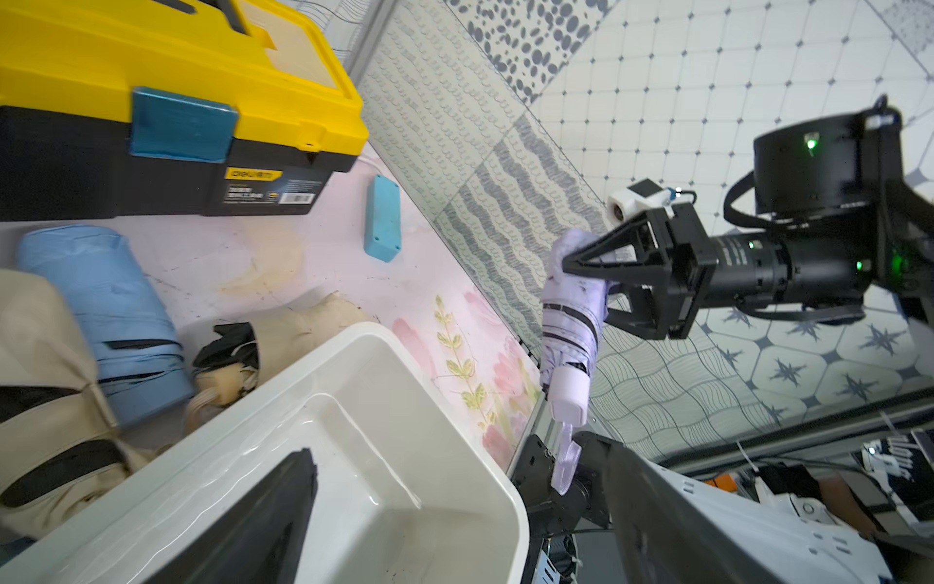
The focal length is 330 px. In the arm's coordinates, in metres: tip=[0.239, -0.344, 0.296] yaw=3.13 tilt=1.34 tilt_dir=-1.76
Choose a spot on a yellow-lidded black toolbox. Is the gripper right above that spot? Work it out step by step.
Yellow-lidded black toolbox: pixel (173, 106)
Going straight down, the gripper lands at: (243, 582)
Error right in the picture ≈ -0.189 m
Error up in the picture ≈ 0.232 m
Picture right, in the arm's axes = (cos(yaw), sin(yaw)) = (cos(3.13), sin(3.13)) = (-1.000, 0.012)
Picture up, in the arm's axes = (-sin(yaw), cos(yaw)) = (-0.012, -1.000)
Move = error right × picture right + error up × picture up = -0.189 × (-1.000, 0.012) + 0.232 × (-0.012, -1.000) = (0.186, -0.234) m
New position = tip + move = (0.239, -0.344) + (0.186, -0.234) = (0.425, -0.578) m
Length of the move = √(0.186² + (-0.234)²) = 0.299 m
Lined up (within 0.02 m)? 0.299 ≥ 0.02, so no
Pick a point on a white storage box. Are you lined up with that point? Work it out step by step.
White storage box: pixel (420, 512)
Going straight down, the gripper lands at: (243, 582)
Error right in the picture ≈ 0.130 m
Error up in the picture ≈ 0.055 m
Picture right, in the arm's axes = (cos(yaw), sin(yaw)) = (cos(3.13), sin(3.13)) = (-1.000, 0.012)
Picture up, in the arm's axes = (-sin(yaw), cos(yaw)) = (-0.012, -1.000)
Move = error right × picture right + error up × picture up = 0.130 × (-1.000, 0.012) + 0.055 × (-0.012, -1.000) = (-0.131, -0.053) m
New position = tip + move = (0.239, -0.344) + (-0.131, -0.053) = (0.108, -0.397) m
Length of the move = √((-0.131)² + (-0.053)²) = 0.141 m
Lined up (within 0.02 m)? 0.141 ≥ 0.02, so no
